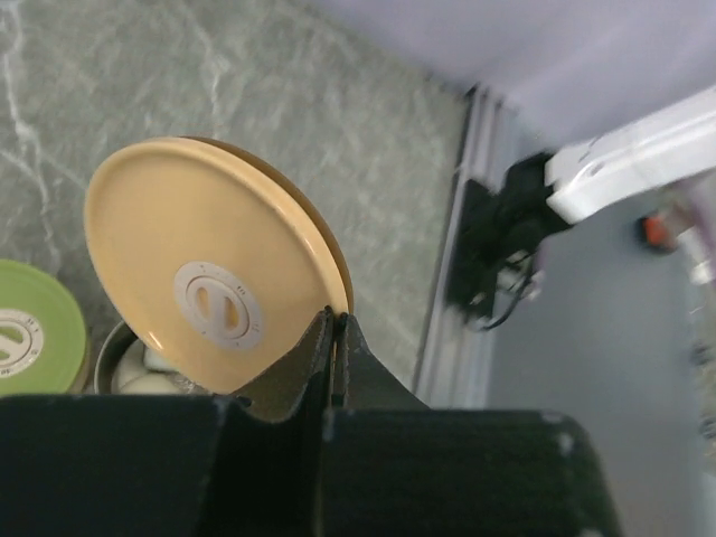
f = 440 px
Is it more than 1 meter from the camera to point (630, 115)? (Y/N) N
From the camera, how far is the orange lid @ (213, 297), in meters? Roughly 0.182 meters
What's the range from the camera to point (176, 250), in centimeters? Roughly 17.7 centimeters
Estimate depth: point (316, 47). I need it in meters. Roughly 0.576 meters
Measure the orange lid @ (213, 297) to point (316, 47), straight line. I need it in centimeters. Roughly 49.9 centimeters
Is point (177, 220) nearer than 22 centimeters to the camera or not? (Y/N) Y
